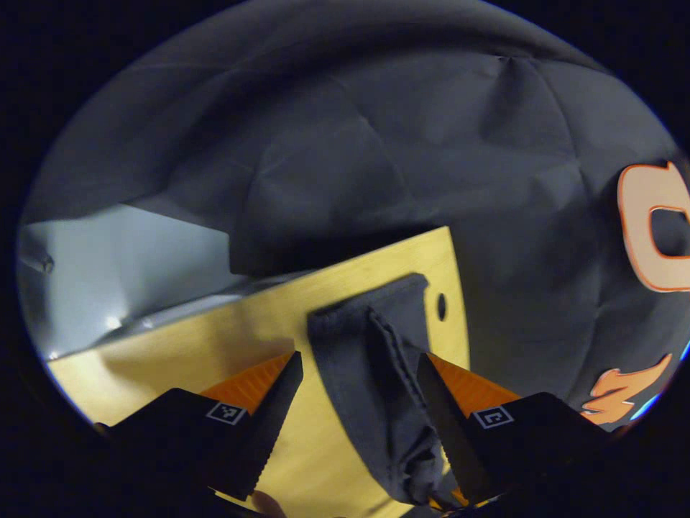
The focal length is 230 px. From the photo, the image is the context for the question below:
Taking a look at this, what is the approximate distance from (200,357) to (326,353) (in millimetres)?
102

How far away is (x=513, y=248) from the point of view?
1.284 feet

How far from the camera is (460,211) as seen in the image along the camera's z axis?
44.8 centimetres

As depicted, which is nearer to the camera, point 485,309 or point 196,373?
point 196,373

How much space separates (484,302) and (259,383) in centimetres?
52.7

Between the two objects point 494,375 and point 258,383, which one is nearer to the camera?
point 258,383

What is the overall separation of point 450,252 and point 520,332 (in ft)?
0.930

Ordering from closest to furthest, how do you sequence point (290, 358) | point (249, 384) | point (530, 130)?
point (249, 384), point (290, 358), point (530, 130)

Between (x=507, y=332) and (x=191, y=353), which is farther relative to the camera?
(x=507, y=332)

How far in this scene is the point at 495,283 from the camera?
43.7 cm

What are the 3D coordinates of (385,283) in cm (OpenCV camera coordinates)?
(4.7, 3.2, 26.1)

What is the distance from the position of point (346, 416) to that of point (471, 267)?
0.443m

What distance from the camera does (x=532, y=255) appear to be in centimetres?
35.9

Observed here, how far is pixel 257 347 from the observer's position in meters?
0.146

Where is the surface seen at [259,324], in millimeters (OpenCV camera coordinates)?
(-62, 53, 150)

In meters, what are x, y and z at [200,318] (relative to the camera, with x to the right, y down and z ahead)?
(-0.093, 0.042, 0.122)

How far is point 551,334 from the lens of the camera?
327 millimetres

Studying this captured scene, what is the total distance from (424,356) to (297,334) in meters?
0.097

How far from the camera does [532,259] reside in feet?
1.182

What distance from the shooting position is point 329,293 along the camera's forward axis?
0.653 ft

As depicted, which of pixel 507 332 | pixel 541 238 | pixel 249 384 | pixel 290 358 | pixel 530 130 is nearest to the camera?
pixel 249 384

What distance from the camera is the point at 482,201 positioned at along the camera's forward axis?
1.337 ft
